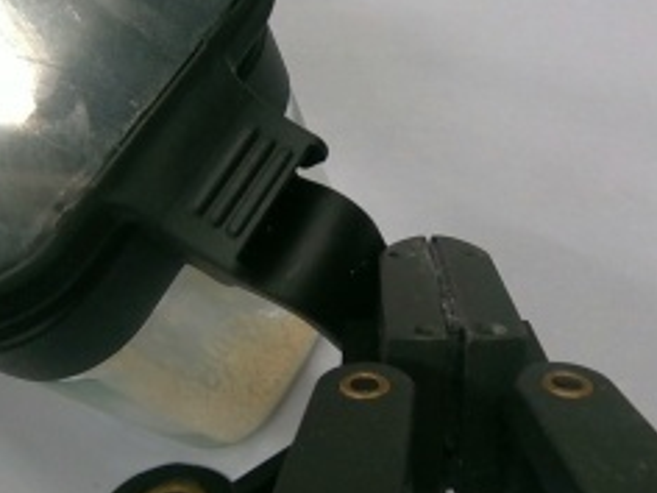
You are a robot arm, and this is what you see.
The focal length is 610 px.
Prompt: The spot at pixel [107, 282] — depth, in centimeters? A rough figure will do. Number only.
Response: 9

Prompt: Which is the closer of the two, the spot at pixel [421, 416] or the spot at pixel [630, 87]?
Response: spot at pixel [421, 416]

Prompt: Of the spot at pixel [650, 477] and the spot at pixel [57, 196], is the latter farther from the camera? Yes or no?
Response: yes

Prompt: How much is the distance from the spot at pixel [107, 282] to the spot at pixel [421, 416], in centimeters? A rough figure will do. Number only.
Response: 5

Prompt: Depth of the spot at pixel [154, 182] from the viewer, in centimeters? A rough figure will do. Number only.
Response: 9

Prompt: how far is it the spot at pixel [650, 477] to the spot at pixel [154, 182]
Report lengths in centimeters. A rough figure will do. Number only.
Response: 7

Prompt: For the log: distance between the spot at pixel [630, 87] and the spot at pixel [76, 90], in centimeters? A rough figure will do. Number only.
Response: 15

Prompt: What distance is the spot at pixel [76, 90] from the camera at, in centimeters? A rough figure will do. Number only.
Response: 9

